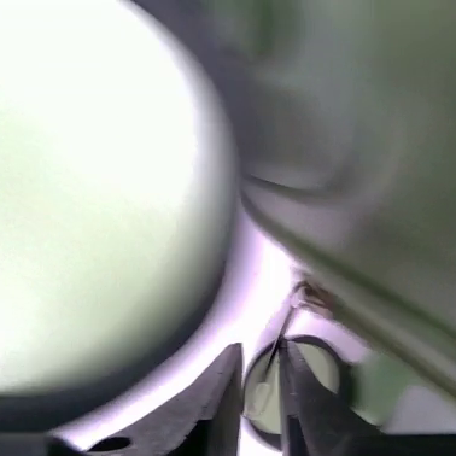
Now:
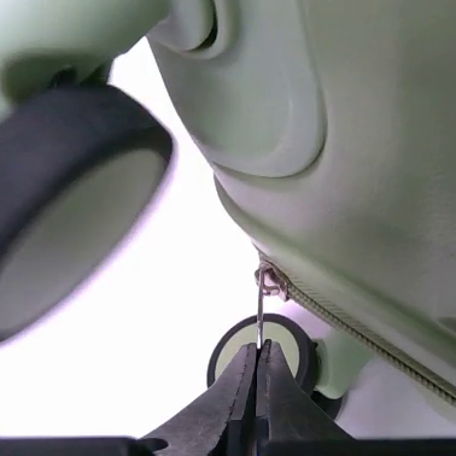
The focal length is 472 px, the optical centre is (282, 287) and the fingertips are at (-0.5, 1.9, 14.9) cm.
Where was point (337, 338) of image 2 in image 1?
[374, 361]
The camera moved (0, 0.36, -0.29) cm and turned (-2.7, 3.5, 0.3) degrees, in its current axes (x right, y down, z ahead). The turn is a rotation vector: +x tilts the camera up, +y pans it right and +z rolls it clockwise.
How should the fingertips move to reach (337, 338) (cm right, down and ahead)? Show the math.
Match in image 1: (374, 361)
Lens distortion: small
With the camera's turn undone = (374, 361) rotated by (2.7, -3.5, -0.3) degrees = (344, 337)
Parallax in x = 344 - 337 = 7 px, too small to triangulate
Depth ≈ 24.9 cm
Right of the camera = (x - centre x) × depth / focal length = (337 - 282) × 24.9 / 472 = 2.9 cm
Down from the camera = (y - centre y) × depth / focal length = (338 - 287) × 24.9 / 472 = 2.7 cm
From the fingertips = (right, down, depth) - fingertips = (2.9, 2.7, 24.9) - (-0.5, 1.9, 14.9) = (3.4, 0.8, 10.0) cm
If I closed now, would that point be between the fingertips? no
